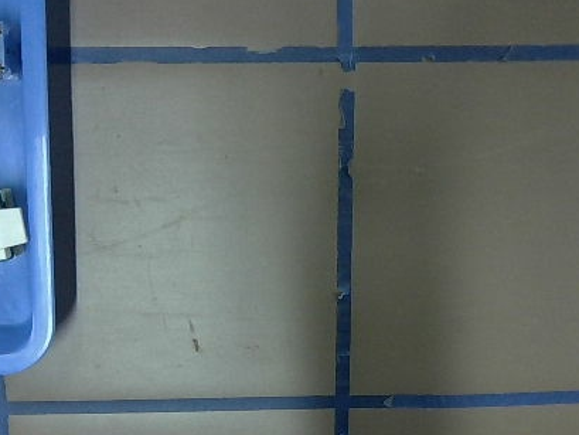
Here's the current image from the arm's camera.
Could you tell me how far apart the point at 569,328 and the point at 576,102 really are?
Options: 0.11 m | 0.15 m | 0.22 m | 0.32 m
0.15 m
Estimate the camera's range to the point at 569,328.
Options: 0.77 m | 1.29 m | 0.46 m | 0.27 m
0.46 m
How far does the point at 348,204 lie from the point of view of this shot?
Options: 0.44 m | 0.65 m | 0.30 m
0.44 m
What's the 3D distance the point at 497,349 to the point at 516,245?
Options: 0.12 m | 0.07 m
0.07 m
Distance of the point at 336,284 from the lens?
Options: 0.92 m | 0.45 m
0.45 m
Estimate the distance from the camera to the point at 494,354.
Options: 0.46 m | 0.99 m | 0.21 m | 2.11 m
0.46 m
